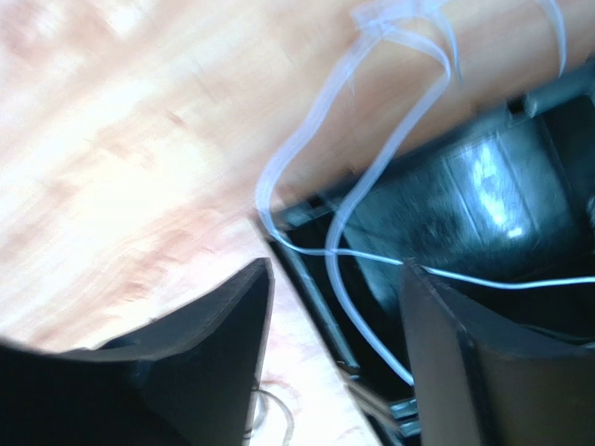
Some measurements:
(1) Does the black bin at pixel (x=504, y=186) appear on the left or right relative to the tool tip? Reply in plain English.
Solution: Compared with the jaws, the black bin at pixel (x=504, y=186) is off to the right.
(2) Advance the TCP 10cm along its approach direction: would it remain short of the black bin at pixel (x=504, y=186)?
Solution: No
